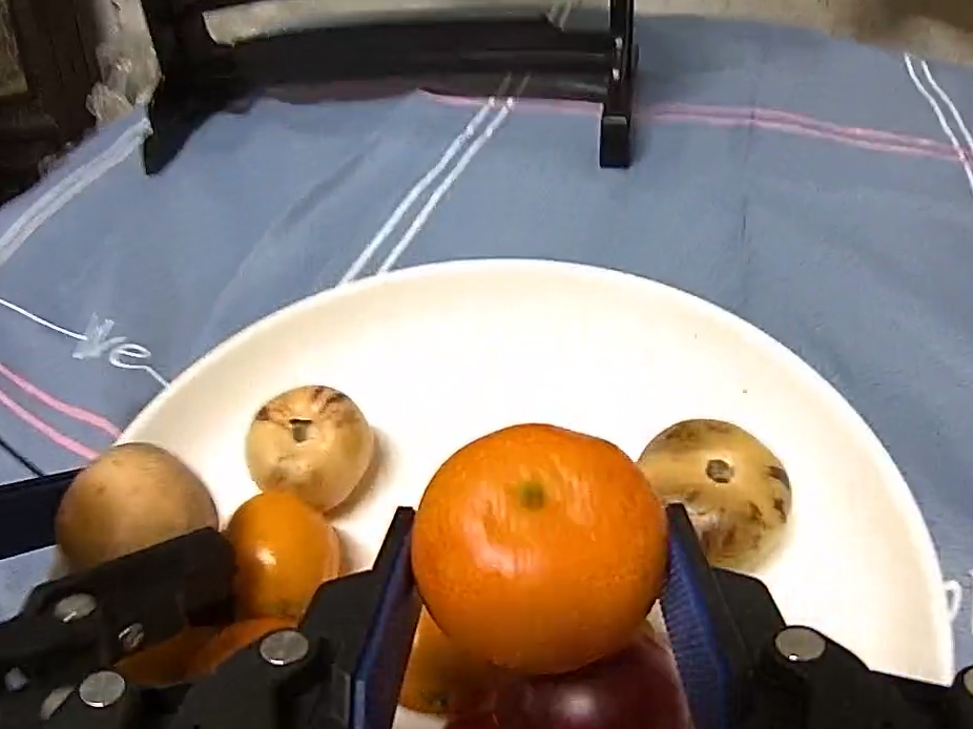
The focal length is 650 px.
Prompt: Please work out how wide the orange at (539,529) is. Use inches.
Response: about 1.6 inches

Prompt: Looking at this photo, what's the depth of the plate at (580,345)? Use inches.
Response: about 8.8 inches

